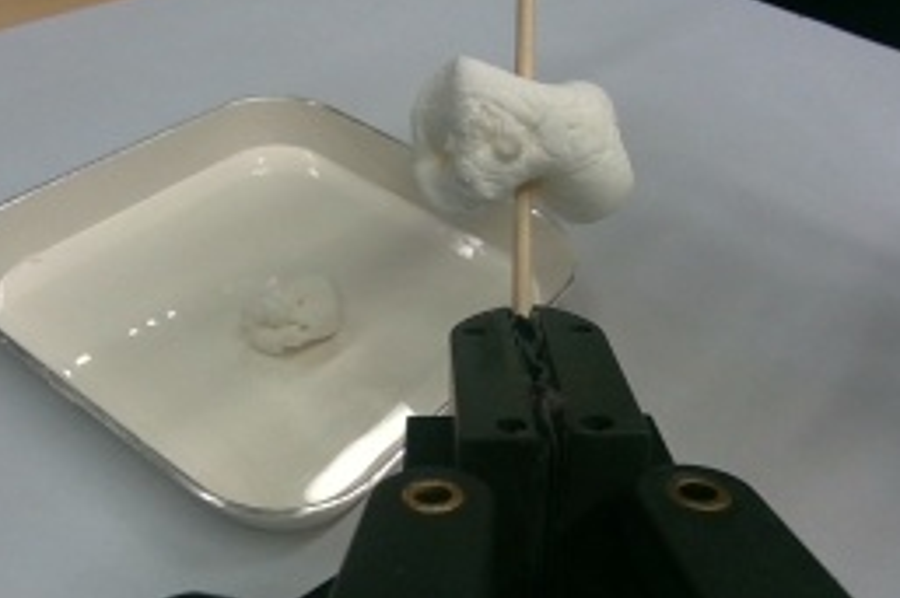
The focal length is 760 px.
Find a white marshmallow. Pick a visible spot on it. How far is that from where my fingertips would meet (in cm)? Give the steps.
Where the fingertips would meet: at (516, 364), depth ≈ 11.2 cm
White marshmallow: at (523, 138), depth ≈ 17.0 cm
Forward = object depth − fingertip depth = 17.0 − 11.2 = 5.8 cm
Right of the fingertips ≈ 0.7 cm
Down from the fingertips ≈ -5.0 cm
Total distance = √(forward² + right² + down²) = √(5.8² + 0.7² + (-5.0)²) = 7.7 cm
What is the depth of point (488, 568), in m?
0.07
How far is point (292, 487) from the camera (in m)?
0.20
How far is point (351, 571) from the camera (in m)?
0.06
